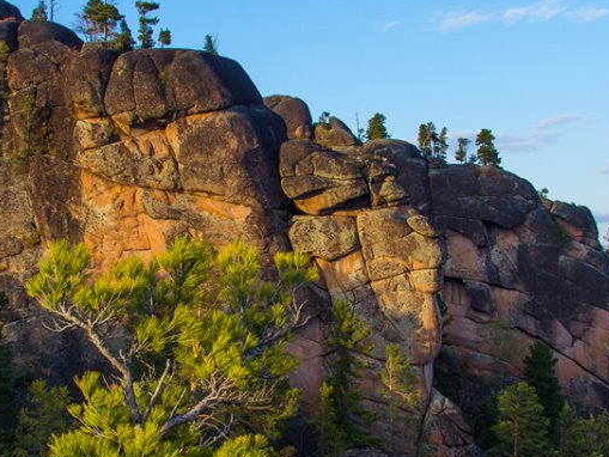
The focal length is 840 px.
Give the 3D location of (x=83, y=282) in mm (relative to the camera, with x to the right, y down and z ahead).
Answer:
(-3177, 785, 11976)

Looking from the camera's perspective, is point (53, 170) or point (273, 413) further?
point (53, 170)

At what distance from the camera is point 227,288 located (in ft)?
40.9

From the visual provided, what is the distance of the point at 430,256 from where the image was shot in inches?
1838

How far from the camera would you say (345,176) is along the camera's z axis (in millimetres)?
46980

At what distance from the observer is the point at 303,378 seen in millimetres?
43370

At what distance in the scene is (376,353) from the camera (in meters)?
45.9

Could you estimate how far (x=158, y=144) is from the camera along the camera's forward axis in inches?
1837

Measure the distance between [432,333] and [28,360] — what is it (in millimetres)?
21432

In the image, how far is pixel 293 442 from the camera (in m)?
40.9

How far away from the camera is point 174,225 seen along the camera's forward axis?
151ft

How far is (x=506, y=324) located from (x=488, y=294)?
8.26ft

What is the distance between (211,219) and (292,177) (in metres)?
5.13

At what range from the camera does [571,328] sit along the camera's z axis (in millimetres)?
59443

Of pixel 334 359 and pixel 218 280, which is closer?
pixel 218 280

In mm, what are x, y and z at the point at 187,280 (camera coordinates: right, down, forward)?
(-1755, 783, 12501)

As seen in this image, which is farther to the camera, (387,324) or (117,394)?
(387,324)

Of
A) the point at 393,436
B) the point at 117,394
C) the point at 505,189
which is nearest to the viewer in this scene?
the point at 117,394

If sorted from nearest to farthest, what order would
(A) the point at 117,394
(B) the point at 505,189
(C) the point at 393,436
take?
1. (A) the point at 117,394
2. (C) the point at 393,436
3. (B) the point at 505,189

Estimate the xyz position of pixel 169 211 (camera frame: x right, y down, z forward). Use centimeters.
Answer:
(-742, -94, 4588)

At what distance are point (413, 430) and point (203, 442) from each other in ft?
107

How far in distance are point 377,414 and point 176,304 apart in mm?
29360

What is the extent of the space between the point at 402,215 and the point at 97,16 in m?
23.4
